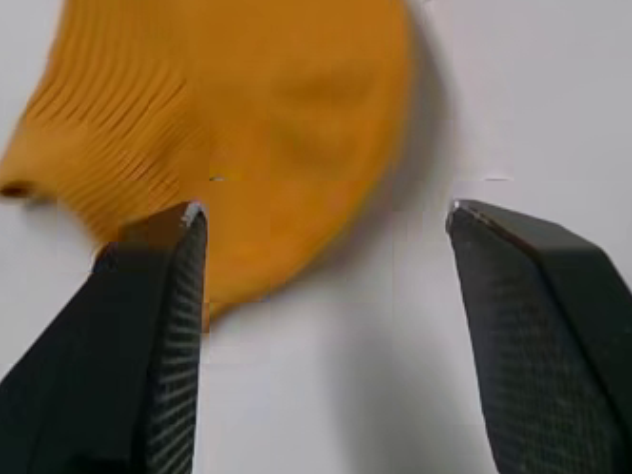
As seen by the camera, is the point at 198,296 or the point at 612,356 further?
the point at 198,296

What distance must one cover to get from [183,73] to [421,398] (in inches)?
3.10

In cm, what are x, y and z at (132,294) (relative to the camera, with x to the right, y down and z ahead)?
(-1.8, 0.5, 7.2)

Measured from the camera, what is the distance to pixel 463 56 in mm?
136

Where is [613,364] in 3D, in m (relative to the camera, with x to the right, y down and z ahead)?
(0.025, 0.011, 0.066)

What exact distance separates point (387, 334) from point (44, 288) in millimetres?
72

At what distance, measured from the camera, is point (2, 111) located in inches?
6.61

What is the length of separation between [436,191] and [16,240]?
90mm

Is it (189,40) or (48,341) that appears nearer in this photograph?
(48,341)

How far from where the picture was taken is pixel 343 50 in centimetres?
13.8

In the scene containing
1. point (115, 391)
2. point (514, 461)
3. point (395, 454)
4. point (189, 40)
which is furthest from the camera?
point (189, 40)

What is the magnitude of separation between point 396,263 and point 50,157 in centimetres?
7.8

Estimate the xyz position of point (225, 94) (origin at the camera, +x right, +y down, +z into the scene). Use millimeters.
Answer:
(-18, -28, 146)

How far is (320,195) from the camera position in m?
0.134

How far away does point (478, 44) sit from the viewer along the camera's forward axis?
0.135m

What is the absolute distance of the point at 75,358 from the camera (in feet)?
0.217

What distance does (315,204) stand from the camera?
5.29 inches

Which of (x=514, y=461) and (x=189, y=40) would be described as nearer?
(x=514, y=461)

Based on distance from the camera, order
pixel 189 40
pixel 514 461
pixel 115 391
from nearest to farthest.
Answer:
pixel 115 391 < pixel 514 461 < pixel 189 40

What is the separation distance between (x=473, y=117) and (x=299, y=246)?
1.50 inches

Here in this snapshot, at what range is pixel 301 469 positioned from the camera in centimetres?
12.6

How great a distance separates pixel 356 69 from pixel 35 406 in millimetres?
91

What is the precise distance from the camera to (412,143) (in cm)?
13.4
